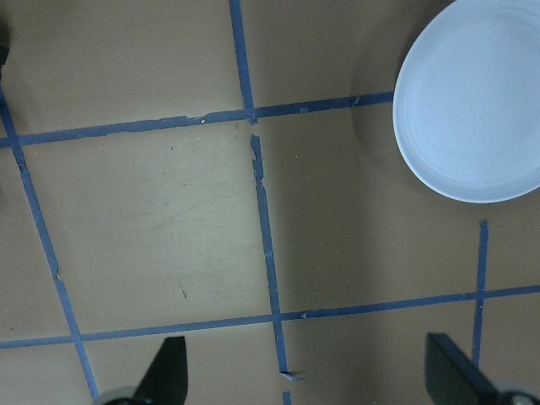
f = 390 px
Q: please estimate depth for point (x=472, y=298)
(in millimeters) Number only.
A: 468
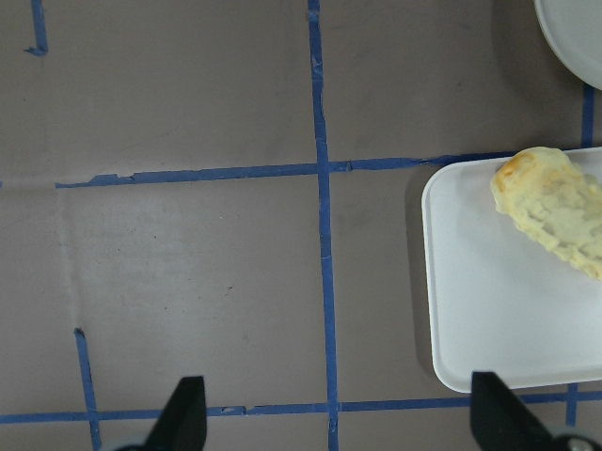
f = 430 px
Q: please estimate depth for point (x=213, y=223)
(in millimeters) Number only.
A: 409
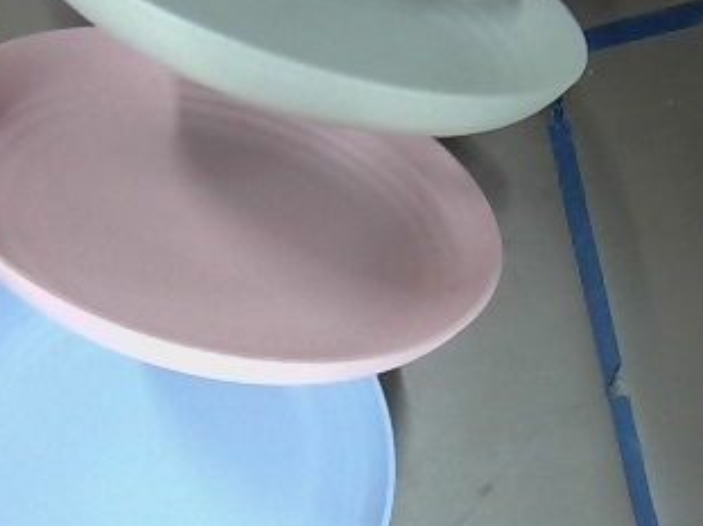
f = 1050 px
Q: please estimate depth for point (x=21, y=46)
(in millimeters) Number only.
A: 364
